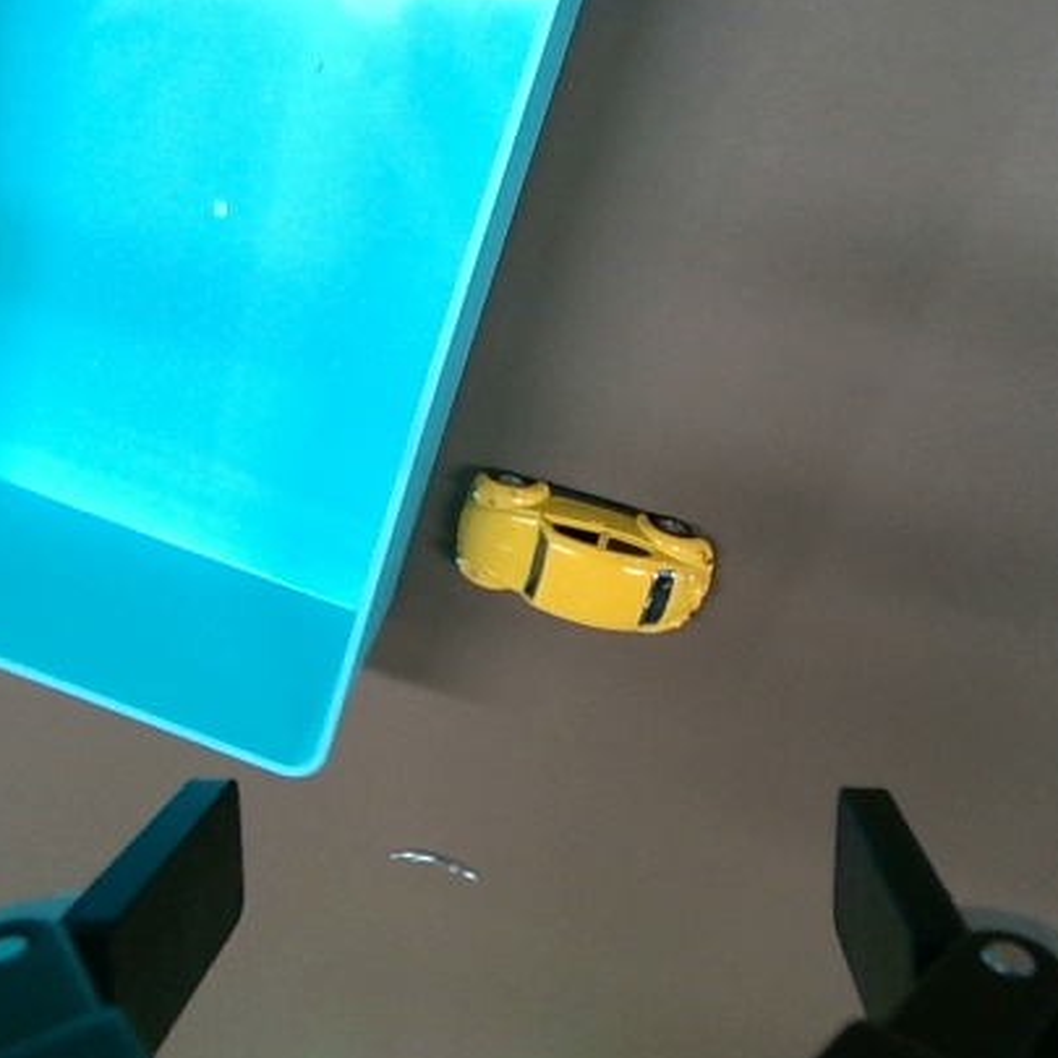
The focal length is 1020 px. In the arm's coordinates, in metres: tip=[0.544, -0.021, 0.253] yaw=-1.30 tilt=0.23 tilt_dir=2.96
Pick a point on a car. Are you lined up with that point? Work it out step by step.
Car: at (589, 557)
Where the gripper would land: (645, 424)
Gap right in the image ≈ -0.020 m
Gap up in the image ≈ -0.046 m
Image right, in the arm's axes = (cos(yaw), sin(yaw)) = (cos(-1.30), sin(-1.30)) = (0.267, -0.964)
Image up, in the arm's axes = (-sin(yaw), cos(yaw)) = (0.964, 0.267)
Move = gap right · image right + gap up · image up = -0.020 · (0.267, -0.964) + (-0.046) · (0.964, 0.267) = (-0.050, 0.007) m
New position = tip + move = (0.544, -0.021) + (-0.050, 0.007) = (0.494, -0.014) m
Length of the move = √((-0.050)² + 0.007²) = 0.050 m
Lined up (within 0.02 m)? 0.050 ≥ 0.02, so no
